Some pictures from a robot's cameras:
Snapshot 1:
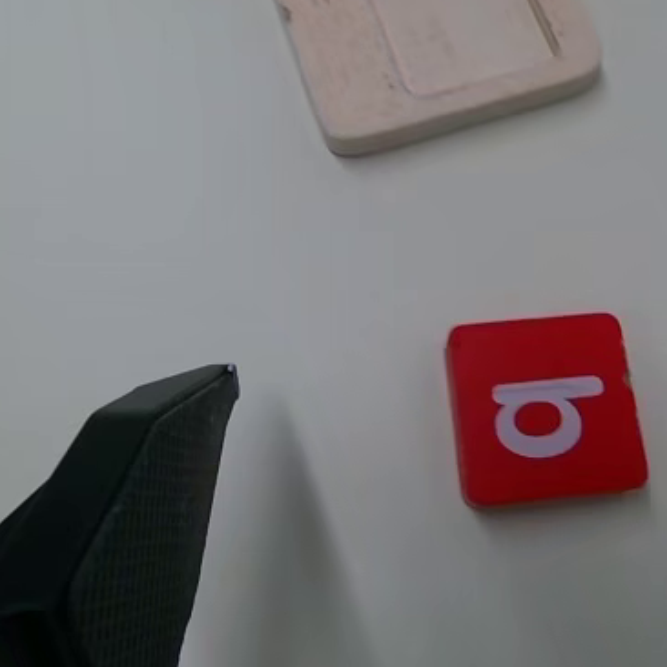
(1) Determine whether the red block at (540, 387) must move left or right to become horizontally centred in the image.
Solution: left
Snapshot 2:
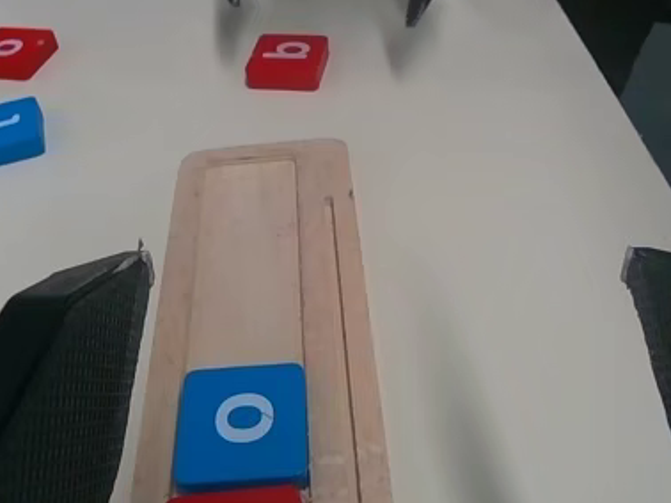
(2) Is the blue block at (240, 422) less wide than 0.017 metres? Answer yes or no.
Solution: No.
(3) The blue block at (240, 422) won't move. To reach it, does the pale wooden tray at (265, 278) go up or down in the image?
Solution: down
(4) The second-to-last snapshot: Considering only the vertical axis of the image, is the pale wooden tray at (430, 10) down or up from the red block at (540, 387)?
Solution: up
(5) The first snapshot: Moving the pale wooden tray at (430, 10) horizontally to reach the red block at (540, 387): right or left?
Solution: right
